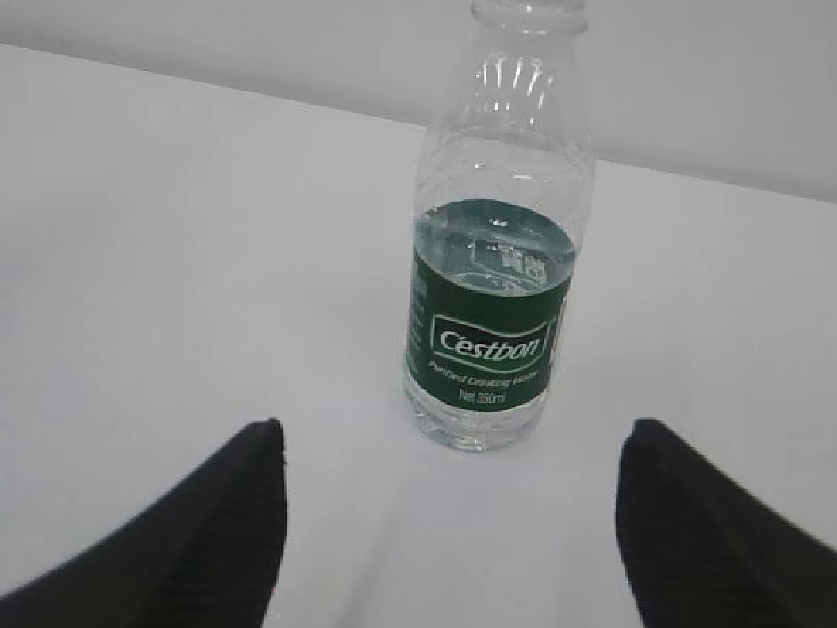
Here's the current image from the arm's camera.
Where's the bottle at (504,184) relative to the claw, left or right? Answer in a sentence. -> The bottle at (504,184) is positioned to the gripper's right.
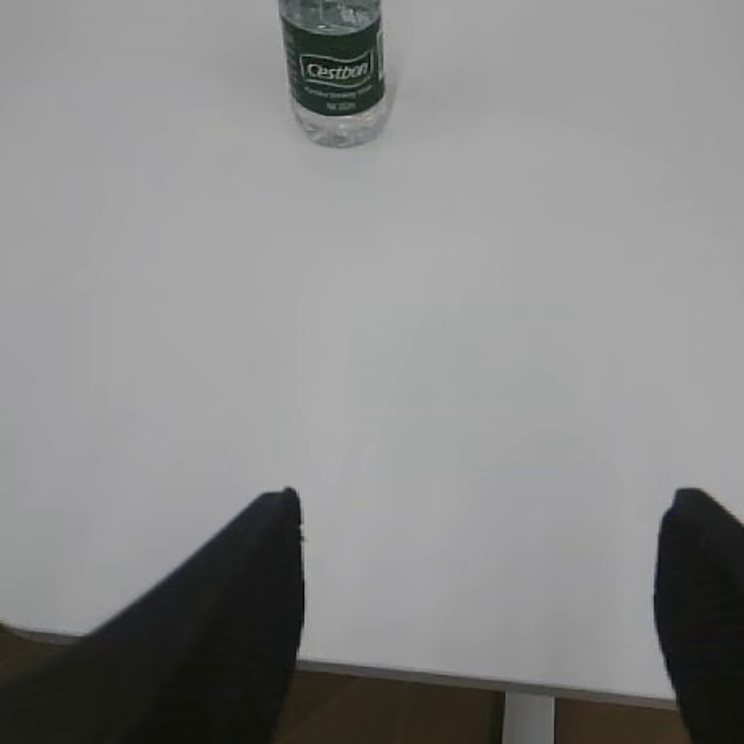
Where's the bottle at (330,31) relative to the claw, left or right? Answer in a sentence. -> The bottle at (330,31) is positioned to the gripper's left.
